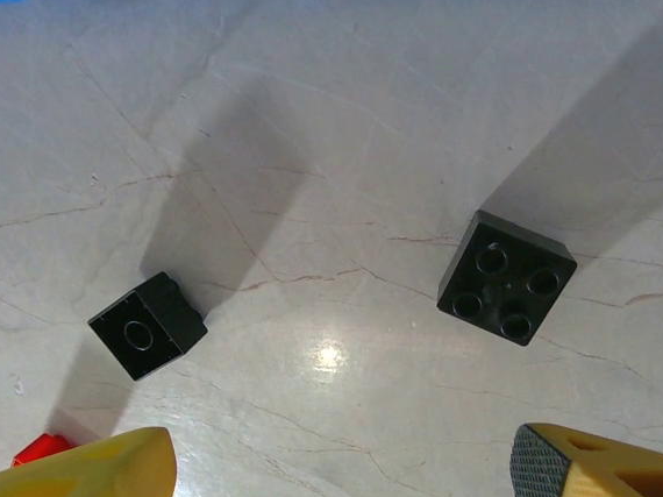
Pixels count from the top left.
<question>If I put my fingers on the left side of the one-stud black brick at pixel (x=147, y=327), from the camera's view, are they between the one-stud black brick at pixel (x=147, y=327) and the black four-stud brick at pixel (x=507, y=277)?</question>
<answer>No.</answer>
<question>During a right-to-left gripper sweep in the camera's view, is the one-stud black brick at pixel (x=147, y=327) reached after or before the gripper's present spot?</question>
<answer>After.</answer>
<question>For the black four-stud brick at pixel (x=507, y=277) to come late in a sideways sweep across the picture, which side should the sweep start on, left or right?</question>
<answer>Left.</answer>
